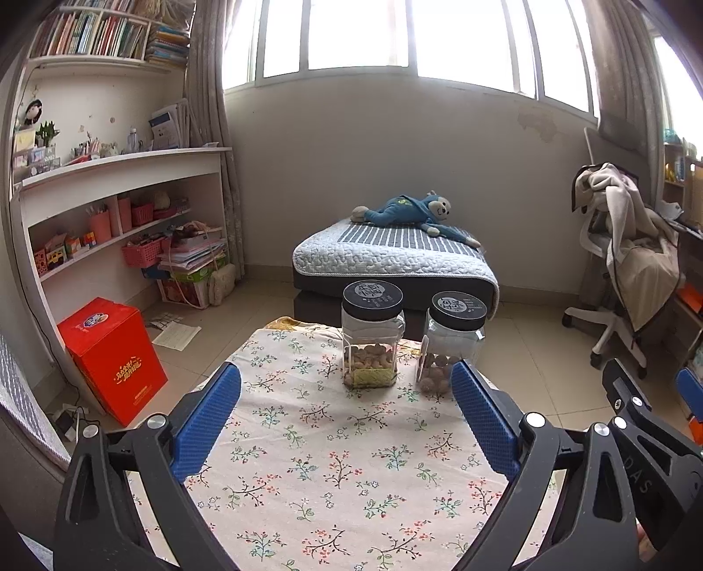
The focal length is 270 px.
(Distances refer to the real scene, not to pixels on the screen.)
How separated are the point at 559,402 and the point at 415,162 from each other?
43.57 inches

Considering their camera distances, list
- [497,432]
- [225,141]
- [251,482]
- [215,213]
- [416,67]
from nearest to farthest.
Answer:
[497,432]
[251,482]
[416,67]
[225,141]
[215,213]

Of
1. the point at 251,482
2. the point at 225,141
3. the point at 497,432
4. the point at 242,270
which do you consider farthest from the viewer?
the point at 242,270

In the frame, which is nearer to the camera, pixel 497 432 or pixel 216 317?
pixel 497 432

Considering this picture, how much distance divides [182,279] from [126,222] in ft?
1.267

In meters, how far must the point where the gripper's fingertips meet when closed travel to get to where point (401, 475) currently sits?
0.277

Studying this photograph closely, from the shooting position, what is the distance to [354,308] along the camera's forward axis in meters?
0.383

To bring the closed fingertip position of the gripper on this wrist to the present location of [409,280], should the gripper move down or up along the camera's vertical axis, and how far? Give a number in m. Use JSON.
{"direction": "up", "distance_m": 0.061}

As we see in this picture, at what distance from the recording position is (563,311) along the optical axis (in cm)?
112.7

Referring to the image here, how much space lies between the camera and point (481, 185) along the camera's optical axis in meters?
1.048

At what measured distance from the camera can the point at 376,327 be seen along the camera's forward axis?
38.4 centimetres

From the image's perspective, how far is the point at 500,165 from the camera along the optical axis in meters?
0.985

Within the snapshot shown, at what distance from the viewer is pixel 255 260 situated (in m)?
1.433

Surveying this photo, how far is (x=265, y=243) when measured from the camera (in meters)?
1.374

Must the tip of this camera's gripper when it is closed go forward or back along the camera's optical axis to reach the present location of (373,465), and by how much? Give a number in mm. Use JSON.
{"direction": "forward", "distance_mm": 180}

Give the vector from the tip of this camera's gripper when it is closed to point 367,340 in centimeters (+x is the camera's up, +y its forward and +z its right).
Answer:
(-3.9, 26.5, 3.1)

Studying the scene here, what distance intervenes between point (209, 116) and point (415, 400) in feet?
4.584

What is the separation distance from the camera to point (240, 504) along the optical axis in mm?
244

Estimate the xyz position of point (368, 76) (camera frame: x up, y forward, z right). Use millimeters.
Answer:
(958, 928, 101)

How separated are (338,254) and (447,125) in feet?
2.676

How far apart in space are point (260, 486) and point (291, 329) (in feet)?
1.175

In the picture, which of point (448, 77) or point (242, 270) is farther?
point (242, 270)

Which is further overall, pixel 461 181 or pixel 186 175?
pixel 461 181

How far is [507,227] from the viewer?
1.099 m

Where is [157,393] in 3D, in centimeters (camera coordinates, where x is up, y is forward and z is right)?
(-33.7, 68.5, -62.2)

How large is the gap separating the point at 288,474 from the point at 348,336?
0.221m

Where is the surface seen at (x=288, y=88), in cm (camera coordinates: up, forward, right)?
(96.3, 100.2, -27.2)
